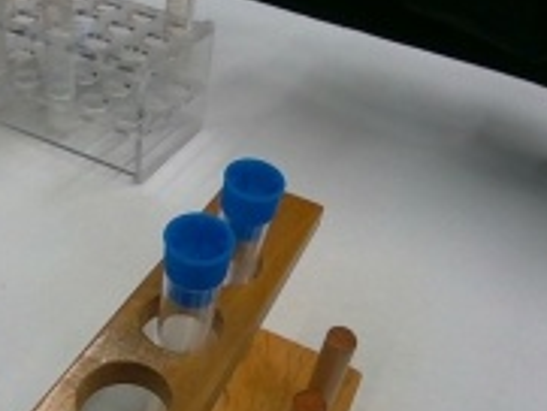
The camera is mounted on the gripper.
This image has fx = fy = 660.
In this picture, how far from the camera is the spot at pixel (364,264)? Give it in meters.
It's about 0.347 m away.
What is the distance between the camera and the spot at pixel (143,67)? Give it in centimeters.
I'd say 32.9 cm.
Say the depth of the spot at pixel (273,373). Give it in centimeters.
Roughly 25.8 cm from the viewpoint.
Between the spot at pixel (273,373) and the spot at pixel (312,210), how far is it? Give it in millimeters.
Somewhere around 71 mm.
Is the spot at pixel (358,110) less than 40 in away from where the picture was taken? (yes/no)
yes
